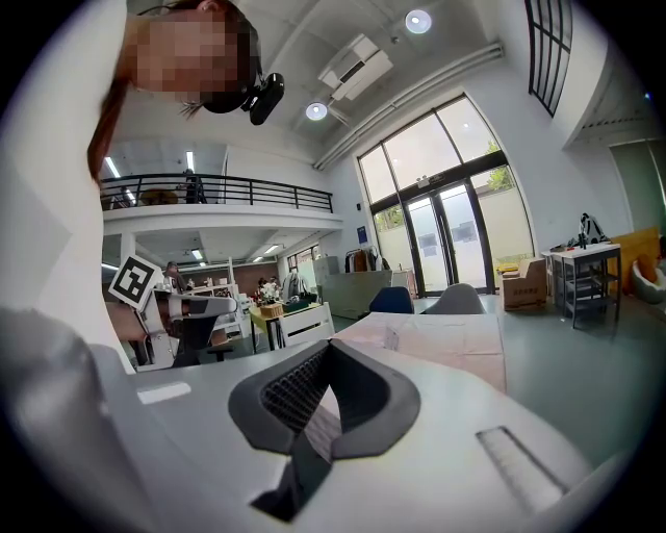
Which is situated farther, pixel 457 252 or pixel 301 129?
pixel 301 129

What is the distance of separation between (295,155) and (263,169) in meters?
1.225

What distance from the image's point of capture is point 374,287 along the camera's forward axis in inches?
121.93

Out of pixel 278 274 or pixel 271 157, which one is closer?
pixel 271 157

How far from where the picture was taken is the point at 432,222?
323.2cm

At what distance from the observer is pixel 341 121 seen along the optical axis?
139.58 inches

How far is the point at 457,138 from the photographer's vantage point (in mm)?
2383

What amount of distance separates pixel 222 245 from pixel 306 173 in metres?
3.669

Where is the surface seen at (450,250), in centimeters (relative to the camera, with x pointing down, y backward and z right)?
(-30.0, -301.1, 259.7)

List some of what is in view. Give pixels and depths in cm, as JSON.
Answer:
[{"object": "table", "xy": [459, 349], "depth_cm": 39.9}, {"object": "holder", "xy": [389, 336], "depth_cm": 42.8}]

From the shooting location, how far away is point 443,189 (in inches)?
114.64

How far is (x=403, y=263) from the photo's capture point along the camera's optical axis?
3.869 metres

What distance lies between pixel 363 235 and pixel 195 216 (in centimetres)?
407.1

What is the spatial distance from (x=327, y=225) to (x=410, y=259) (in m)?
2.505

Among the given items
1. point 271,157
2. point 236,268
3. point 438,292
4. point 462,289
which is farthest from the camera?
point 236,268

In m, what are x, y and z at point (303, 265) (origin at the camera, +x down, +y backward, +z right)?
(0.093, -7.046, -1.331)

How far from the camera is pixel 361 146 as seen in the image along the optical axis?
3.982 metres

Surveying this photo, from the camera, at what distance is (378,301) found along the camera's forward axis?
1444mm
